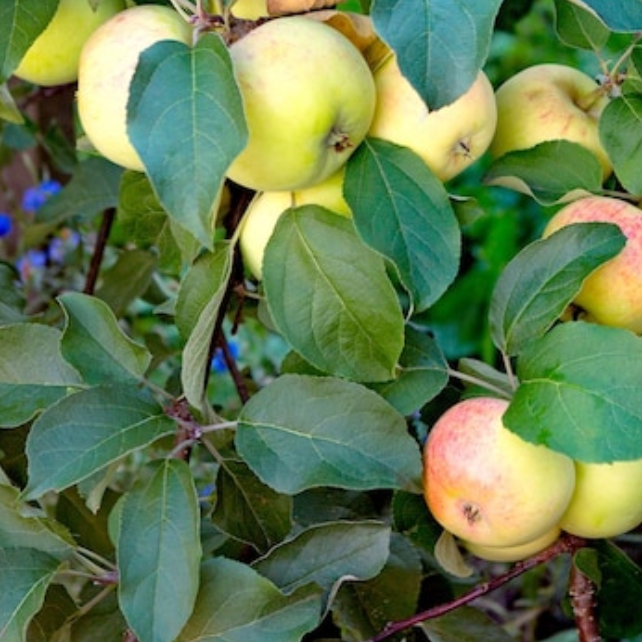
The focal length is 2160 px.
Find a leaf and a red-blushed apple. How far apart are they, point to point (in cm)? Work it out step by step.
Leaf: pixel (158, 555), depth ≈ 87.8 cm
Red-blushed apple: pixel (492, 477), depth ≈ 89.2 cm
Offset in the image plane ≈ 13.9 cm
Depth offset = 89.2 − 87.8 = 1.4 cm
Total distance = √(offset in the image plane² + depth offset²) = √(13.9² + 1.4²) = 14.0 cm
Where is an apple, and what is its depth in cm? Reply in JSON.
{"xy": [299, 102], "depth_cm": 82.7}
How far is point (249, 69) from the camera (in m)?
0.834
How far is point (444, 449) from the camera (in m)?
0.916
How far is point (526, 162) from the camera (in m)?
0.946
